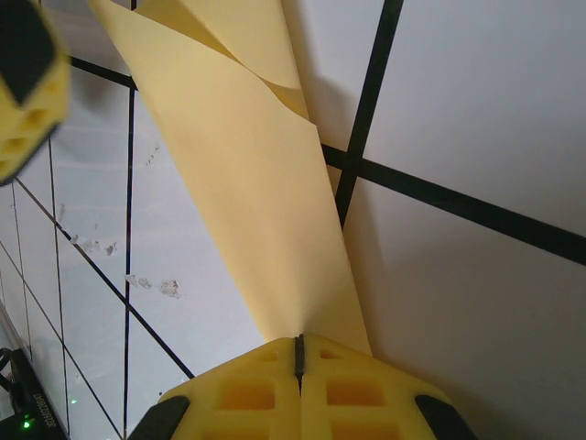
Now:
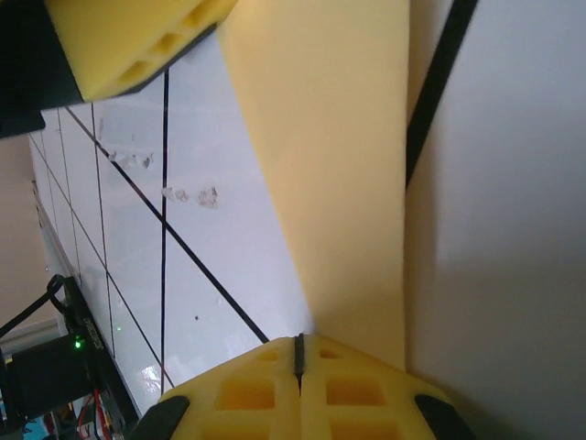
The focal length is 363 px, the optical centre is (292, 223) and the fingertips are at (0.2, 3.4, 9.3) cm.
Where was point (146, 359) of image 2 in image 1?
[104, 432]
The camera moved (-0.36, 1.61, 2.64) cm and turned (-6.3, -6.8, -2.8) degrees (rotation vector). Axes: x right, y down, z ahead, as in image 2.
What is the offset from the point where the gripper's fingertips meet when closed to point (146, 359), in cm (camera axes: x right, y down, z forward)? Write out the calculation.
Same point in image 1: (104, 432)
Lens distortion: small, but the shift is too small to rely on once the turn is undone
Estimated depth ≈ 23.7 cm
Right of the camera ≈ -9.7 cm
Down from the camera ≈ 9.0 cm
Offset = (right, down, depth) - fingertips = (-9.7, 9.0, 23.7) - (0.2, 3.4, 9.3) = (-9.9, 5.6, 14.4) cm
If I closed now, would that point be between the fingertips? no
